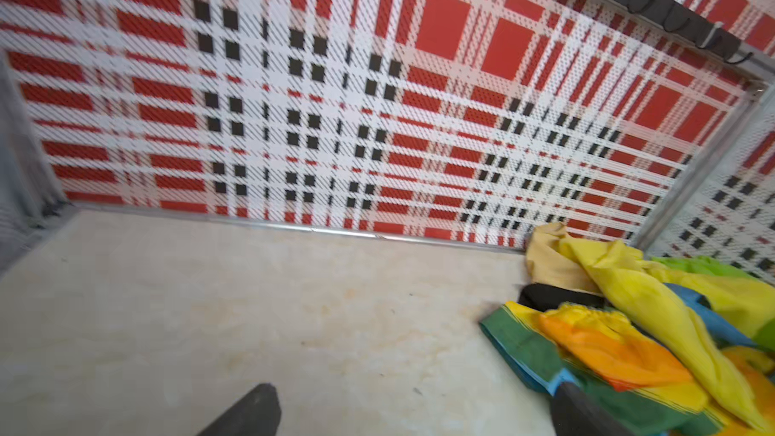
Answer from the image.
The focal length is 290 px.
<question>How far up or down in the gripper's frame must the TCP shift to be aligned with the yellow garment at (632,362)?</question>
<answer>down: 7.7 inches</answer>
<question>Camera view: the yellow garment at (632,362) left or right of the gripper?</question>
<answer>right</answer>
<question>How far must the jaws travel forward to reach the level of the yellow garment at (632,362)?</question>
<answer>7.2 inches</answer>
